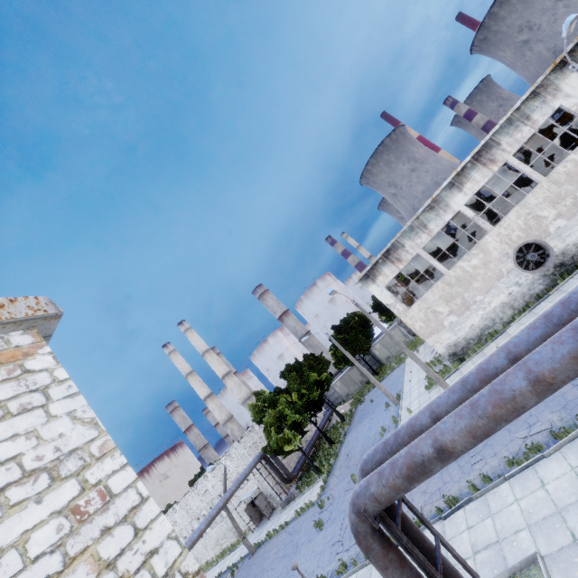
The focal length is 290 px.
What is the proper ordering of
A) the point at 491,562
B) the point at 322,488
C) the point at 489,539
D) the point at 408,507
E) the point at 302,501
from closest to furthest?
the point at 408,507
the point at 491,562
the point at 489,539
the point at 322,488
the point at 302,501

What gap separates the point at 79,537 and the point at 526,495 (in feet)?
40.9

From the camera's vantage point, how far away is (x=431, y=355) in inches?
1167

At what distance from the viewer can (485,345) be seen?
811 inches

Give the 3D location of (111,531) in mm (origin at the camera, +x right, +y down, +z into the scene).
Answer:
(-1975, 2699, 3217)

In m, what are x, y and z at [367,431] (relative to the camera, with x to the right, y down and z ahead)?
(7.34, 13.37, 27.16)

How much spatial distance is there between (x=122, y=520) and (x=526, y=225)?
25.4 m

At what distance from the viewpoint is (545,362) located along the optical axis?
4324mm

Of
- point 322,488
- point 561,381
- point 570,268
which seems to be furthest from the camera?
point 322,488

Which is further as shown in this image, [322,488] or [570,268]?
[322,488]

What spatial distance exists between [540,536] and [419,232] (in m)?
18.4

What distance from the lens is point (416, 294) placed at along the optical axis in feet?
128

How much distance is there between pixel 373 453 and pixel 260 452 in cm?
2792

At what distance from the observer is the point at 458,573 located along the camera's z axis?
627cm

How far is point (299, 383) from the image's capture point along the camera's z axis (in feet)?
113

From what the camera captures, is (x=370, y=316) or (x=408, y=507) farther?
(x=370, y=316)

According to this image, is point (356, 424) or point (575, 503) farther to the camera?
point (356, 424)

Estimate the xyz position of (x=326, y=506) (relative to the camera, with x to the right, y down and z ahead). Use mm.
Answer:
(2758, 15982, 21266)

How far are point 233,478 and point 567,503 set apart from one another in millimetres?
32533

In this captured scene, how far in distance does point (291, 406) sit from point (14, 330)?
30.6 m

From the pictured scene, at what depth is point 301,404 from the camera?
31.3 m

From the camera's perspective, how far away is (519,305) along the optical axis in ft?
66.3

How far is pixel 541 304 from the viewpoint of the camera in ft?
62.1
